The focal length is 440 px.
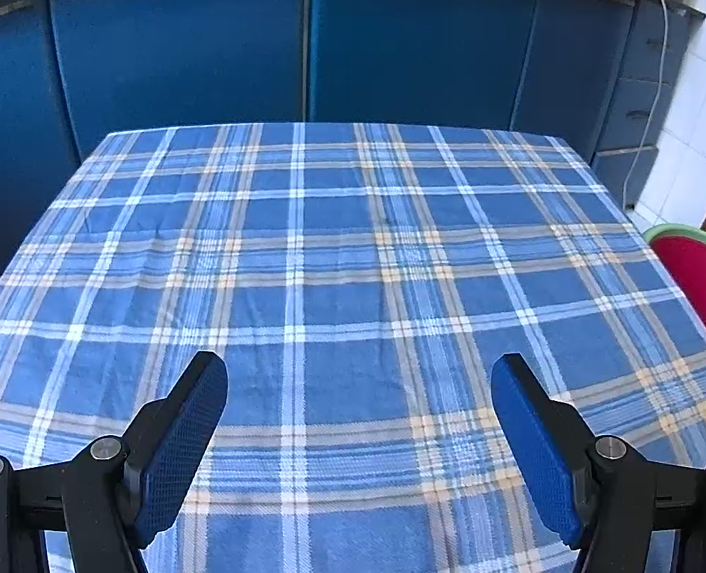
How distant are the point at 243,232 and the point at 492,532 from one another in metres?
0.27

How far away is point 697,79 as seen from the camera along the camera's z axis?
3.134ft

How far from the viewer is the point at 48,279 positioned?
0.922 ft

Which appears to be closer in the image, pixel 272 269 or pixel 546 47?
pixel 272 269

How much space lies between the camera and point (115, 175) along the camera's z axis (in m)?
0.39

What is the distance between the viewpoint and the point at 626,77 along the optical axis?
0.91 meters

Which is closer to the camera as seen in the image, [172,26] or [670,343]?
[670,343]

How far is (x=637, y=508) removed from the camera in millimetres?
57

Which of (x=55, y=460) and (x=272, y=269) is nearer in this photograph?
(x=55, y=460)

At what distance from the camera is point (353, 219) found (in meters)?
0.34

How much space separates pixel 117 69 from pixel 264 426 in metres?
0.55

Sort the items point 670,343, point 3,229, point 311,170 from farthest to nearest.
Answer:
point 3,229
point 311,170
point 670,343

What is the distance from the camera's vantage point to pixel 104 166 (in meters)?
0.40

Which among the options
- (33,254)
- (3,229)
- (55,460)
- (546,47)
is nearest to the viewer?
(55,460)

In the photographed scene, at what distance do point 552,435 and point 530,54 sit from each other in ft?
2.96

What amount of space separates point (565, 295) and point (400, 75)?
54.6 centimetres

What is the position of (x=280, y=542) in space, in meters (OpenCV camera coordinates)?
(-0.033, 0.117, 0.174)

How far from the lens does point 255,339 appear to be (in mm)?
258

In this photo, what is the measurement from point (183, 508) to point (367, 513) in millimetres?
87

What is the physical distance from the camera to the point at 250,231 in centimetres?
32.9

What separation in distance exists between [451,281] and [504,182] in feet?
0.52

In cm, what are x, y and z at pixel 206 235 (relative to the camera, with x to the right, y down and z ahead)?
(-11.3, -3.8, 32.3)

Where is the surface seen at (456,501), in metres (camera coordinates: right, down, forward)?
(0.049, 0.105, 0.190)
